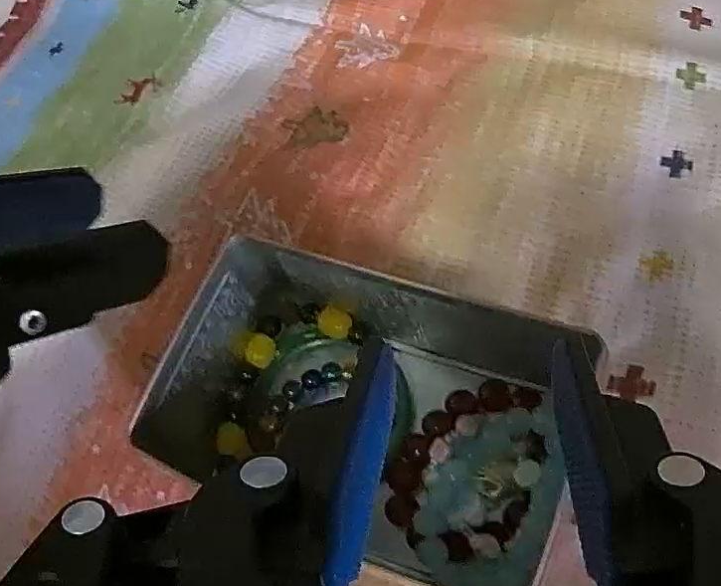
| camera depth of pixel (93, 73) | 39.3 cm. |
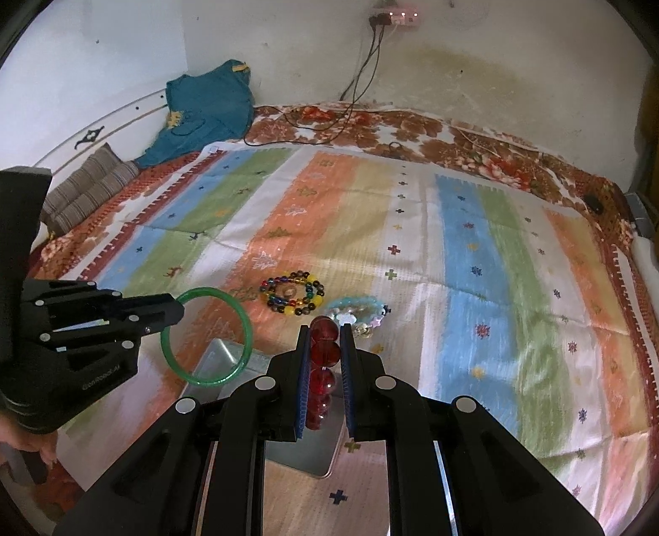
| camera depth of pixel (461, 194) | 53.2 cm. |
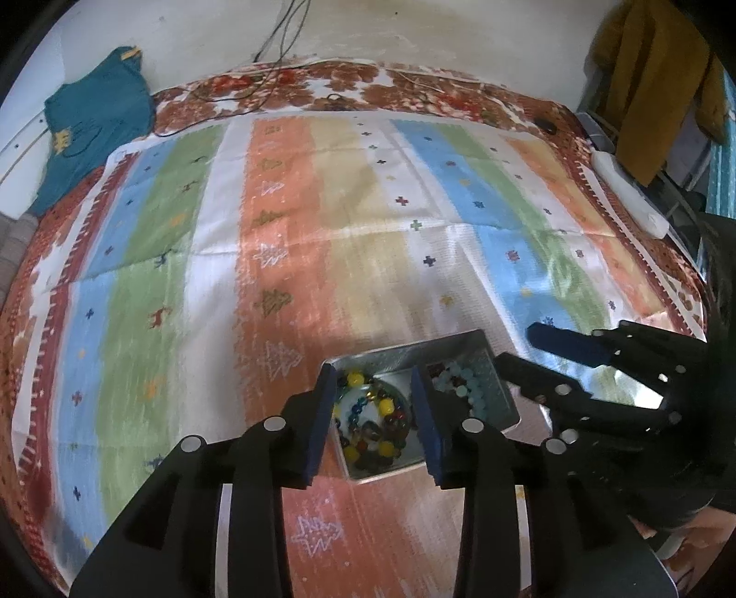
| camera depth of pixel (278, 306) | 28.2 cm. |
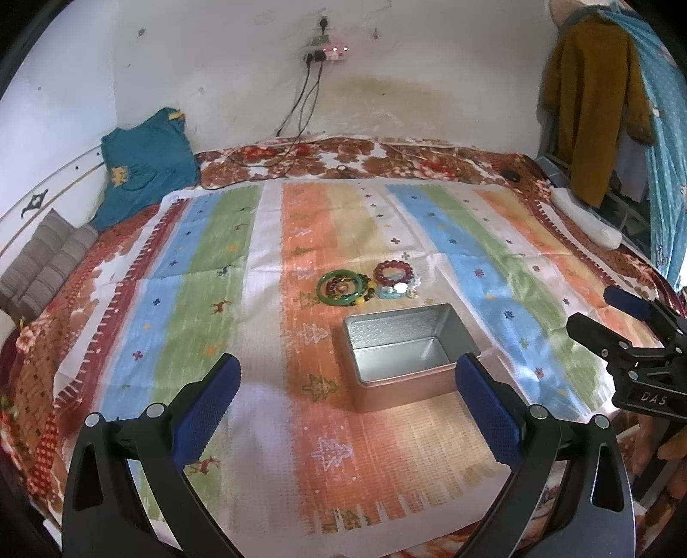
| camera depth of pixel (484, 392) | 8.0 cm. |
